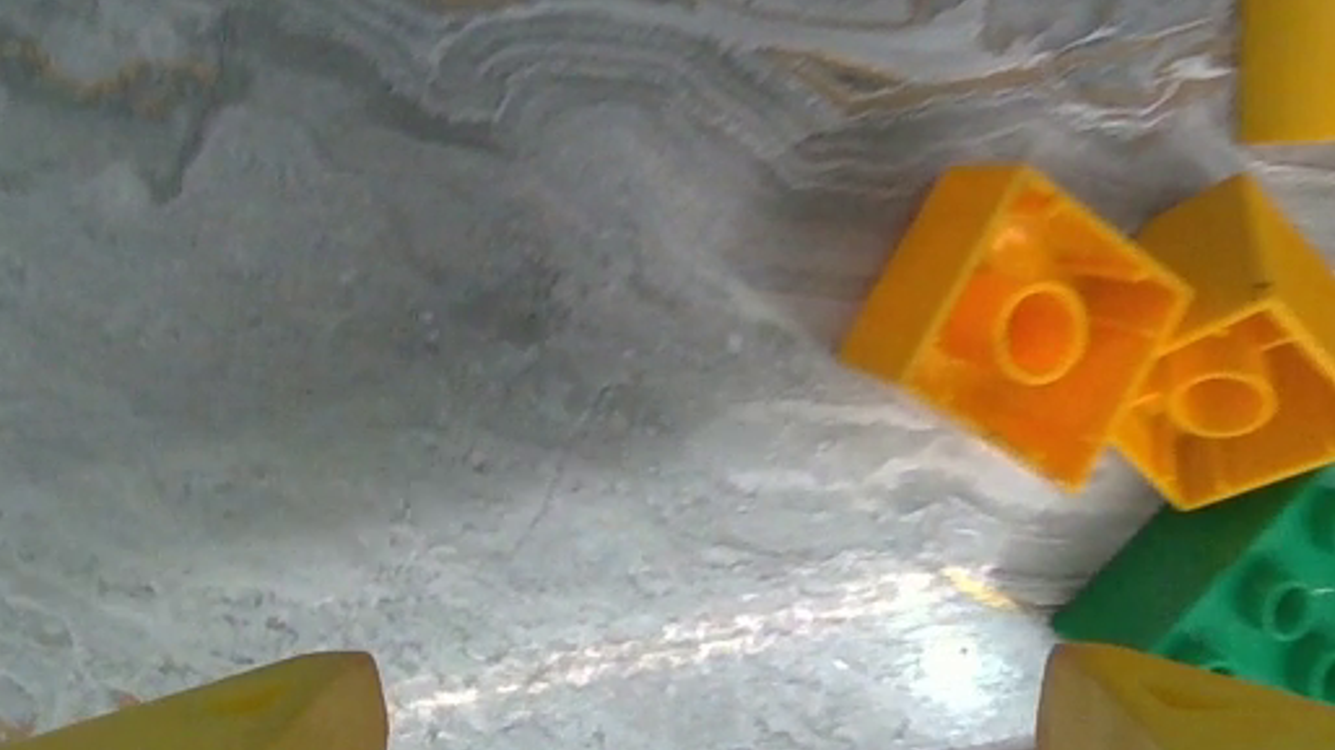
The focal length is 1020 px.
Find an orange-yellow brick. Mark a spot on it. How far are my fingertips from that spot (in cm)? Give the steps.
Where the fingertips would meet: at (707, 706), depth ≈ 9.3 cm
Orange-yellow brick: at (1019, 315), depth ≈ 13.3 cm
Ahead = object depth − fingertip depth = 13.3 − 9.3 = 4.0 cm
Right of the fingertips ≈ 4.1 cm
Down from the fingertips ≈ -3.6 cm
Total distance = √(ahead² + right² + down²) = √(4.0² + 4.1² + (-3.6)²) = 6.8 cm
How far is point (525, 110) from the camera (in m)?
0.128
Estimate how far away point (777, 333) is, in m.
0.142
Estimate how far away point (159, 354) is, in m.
0.120
